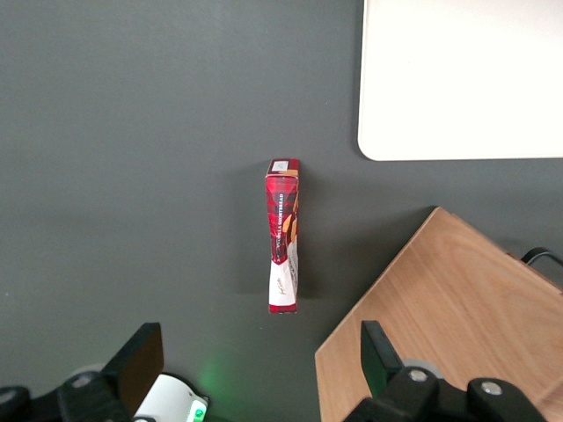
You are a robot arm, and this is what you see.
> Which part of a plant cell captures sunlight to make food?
the chloroplast
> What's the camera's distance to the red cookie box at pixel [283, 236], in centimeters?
Depth: 44.8cm.
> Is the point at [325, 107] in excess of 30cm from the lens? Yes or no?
yes
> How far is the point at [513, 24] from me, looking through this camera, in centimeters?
Somewhere near 45.3cm.
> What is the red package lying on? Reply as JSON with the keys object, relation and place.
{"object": "red package", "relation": "on", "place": "grey surface"}
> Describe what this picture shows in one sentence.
A red and white package lies on a plain grey surface, with a large white object with a rounded corner at the top right, a light wooden object at the lower right, and black gripper parts along the bottom edge.
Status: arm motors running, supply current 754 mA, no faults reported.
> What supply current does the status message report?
754 mA
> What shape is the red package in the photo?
a long, narrow rectangle
